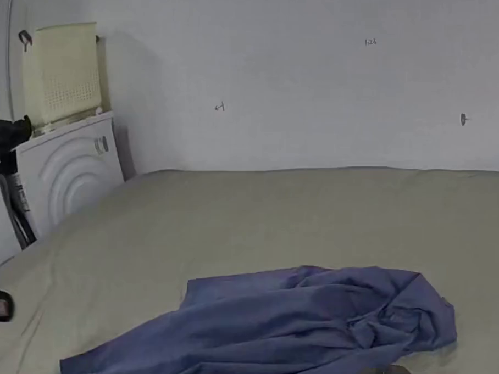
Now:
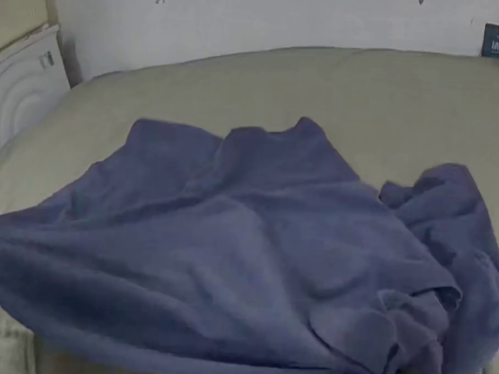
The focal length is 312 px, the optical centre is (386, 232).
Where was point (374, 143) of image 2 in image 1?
[470, 275]
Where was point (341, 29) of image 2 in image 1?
[391, 148]
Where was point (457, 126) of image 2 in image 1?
out of view
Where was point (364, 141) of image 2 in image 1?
[462, 274]
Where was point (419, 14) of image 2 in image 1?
[459, 132]
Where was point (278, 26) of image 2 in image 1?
[333, 143]
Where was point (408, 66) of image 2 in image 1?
[462, 188]
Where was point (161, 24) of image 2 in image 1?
[217, 130]
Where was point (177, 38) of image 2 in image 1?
[233, 145]
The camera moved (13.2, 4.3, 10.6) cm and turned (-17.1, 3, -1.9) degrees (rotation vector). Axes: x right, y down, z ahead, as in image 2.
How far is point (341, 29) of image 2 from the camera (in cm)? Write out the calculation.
In image 1: (391, 148)
Lens distortion: too large to triangulate
Estimated depth ≈ 90.9 cm
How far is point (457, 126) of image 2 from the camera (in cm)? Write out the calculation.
In image 1: out of view, so can't triangulate
Estimated depth ≈ 46.4 cm
